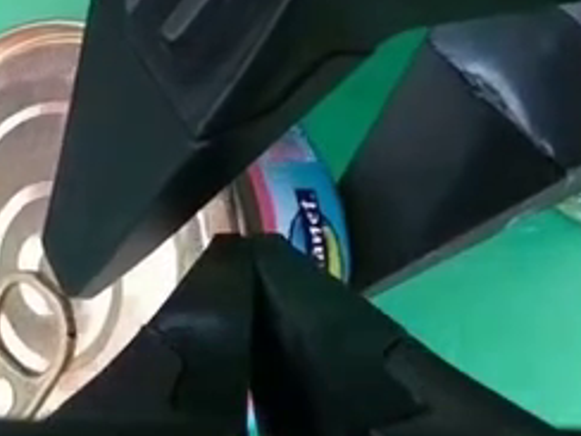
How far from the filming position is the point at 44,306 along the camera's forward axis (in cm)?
12.0

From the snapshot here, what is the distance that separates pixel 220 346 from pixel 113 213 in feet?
0.10

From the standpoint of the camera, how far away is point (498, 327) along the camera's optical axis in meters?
0.22

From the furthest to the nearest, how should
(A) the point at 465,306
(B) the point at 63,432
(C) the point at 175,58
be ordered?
(A) the point at 465,306
(C) the point at 175,58
(B) the point at 63,432

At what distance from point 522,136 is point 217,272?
0.220ft

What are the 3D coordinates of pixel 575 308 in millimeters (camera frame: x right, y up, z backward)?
(73, -23, -222)

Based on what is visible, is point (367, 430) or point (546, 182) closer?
point (367, 430)

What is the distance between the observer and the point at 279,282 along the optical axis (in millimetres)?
92

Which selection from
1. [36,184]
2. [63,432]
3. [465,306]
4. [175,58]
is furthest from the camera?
[465,306]

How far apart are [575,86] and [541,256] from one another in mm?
91

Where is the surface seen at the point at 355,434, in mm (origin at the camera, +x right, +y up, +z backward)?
(5, -17, -65)

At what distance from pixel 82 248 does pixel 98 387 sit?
0.139 feet

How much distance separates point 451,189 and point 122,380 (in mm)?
90

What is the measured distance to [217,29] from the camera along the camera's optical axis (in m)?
0.08

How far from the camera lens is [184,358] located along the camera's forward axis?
2.79 inches

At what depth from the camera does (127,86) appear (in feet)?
0.30

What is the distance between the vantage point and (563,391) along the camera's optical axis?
0.22m

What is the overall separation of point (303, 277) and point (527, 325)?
0.14m

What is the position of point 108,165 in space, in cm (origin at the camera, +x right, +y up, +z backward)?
(-2.3, 0.7, -9.5)

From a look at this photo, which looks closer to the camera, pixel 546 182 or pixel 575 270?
pixel 546 182

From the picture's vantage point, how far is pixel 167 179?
0.09m

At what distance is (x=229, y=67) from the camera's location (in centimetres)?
8.1

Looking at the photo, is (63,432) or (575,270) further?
(575,270)
